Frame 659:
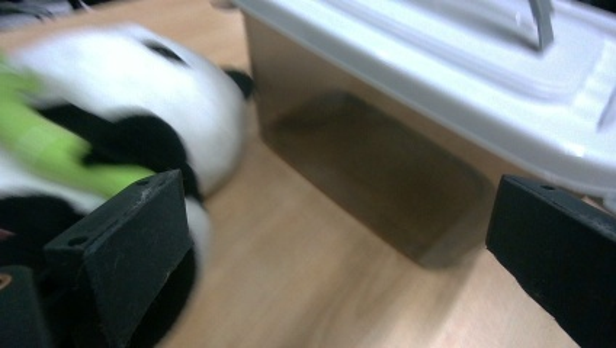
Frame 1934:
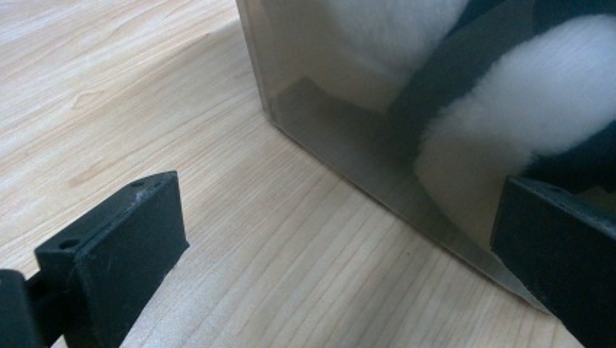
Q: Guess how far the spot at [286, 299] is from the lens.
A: 0.134m
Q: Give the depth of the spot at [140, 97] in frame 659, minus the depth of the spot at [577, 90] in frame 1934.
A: 0.090m
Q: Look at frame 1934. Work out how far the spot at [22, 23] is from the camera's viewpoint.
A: 0.254m
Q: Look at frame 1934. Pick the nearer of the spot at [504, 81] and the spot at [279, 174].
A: the spot at [504, 81]
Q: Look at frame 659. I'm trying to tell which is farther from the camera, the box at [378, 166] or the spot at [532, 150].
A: the box at [378, 166]
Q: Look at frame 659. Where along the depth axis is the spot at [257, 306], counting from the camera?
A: 0.190m
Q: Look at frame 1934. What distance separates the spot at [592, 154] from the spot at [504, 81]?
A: 0.026m
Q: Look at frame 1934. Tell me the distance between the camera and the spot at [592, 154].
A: 0.070m
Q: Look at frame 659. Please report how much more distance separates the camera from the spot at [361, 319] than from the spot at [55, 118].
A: 0.061m
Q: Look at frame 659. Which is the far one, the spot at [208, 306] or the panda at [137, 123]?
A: the spot at [208, 306]
